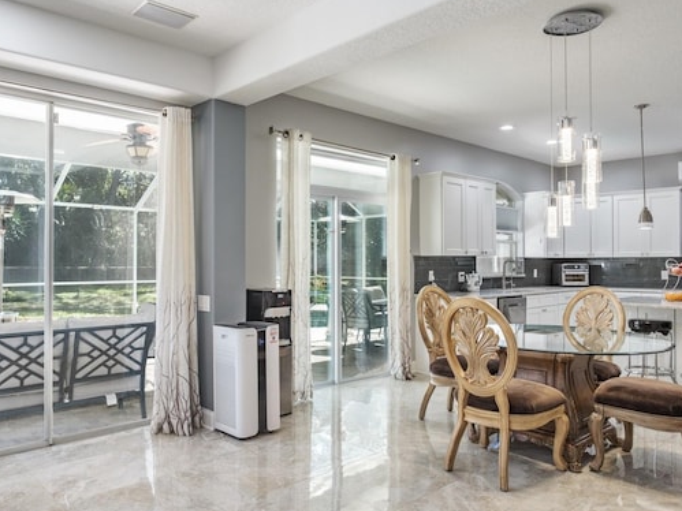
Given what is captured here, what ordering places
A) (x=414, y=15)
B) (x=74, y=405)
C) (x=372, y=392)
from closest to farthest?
1. (x=414, y=15)
2. (x=74, y=405)
3. (x=372, y=392)

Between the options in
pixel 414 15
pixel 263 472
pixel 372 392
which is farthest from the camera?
pixel 372 392

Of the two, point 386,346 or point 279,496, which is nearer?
point 279,496

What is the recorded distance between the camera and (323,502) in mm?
2940

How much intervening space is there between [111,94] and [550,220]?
342 centimetres

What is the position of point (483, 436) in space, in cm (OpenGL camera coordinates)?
(98, -126, -382)

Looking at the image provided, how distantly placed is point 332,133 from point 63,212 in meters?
2.68

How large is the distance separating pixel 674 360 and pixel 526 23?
145 inches

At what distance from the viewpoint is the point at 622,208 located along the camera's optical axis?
8.00 meters

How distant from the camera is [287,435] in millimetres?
4050

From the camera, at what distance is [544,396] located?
3.36 m

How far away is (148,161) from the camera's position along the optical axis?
429cm

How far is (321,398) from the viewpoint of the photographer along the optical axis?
516 centimetres

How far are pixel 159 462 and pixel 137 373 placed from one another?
969mm

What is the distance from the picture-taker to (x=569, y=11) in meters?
3.40

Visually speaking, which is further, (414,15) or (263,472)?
(263,472)

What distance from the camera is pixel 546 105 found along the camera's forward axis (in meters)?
5.48

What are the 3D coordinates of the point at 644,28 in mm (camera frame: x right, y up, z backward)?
(1987, 1494, -3659)

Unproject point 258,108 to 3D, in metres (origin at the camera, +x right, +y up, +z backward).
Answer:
(-0.73, 1.31, -4.81)

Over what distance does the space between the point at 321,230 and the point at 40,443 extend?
10.4ft

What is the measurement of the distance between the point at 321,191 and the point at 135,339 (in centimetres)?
235

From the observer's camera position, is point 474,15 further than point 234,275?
No

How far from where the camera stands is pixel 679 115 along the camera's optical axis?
19.2 ft
